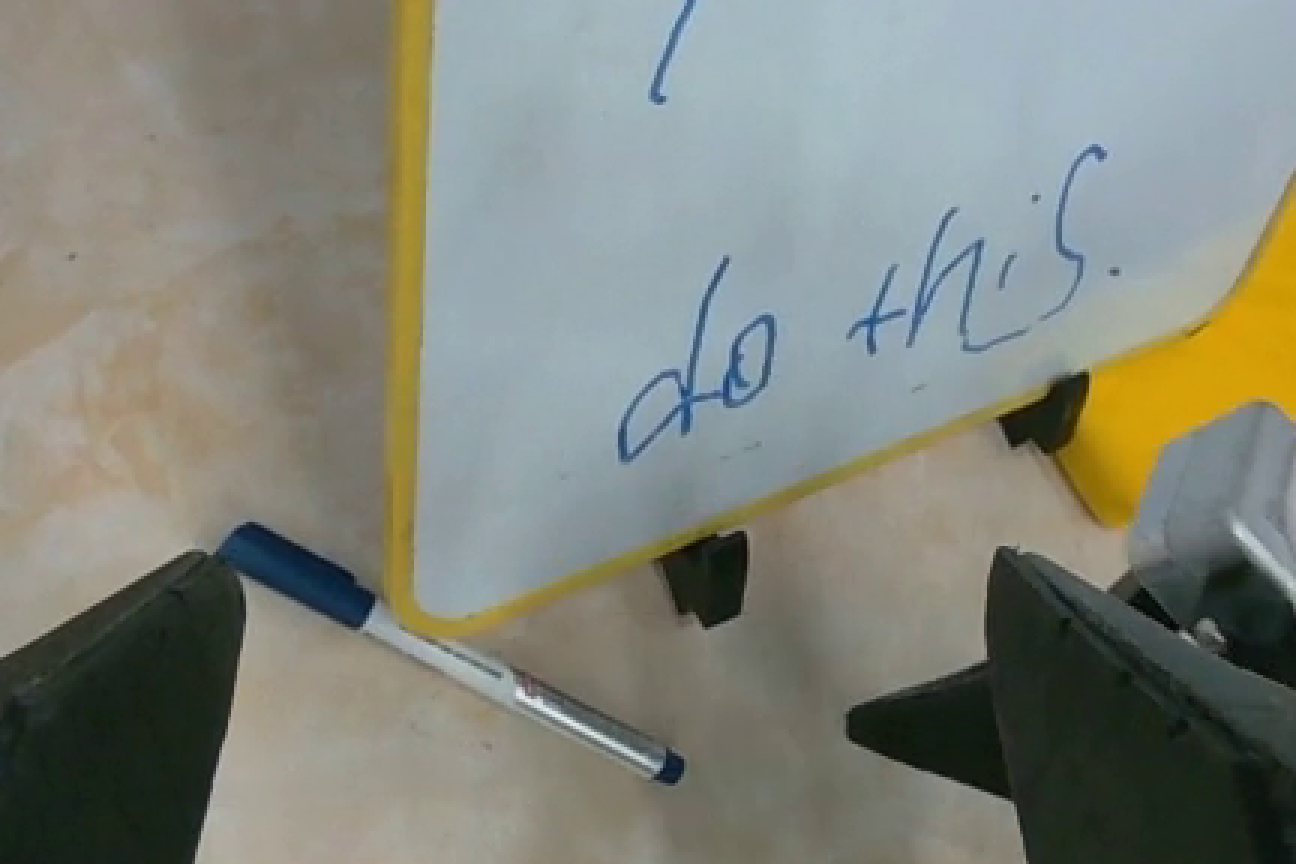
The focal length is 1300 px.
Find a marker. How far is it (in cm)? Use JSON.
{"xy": [274, 562], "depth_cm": 32.7}
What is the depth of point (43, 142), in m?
0.342
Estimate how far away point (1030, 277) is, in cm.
38.6
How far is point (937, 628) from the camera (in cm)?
42.6
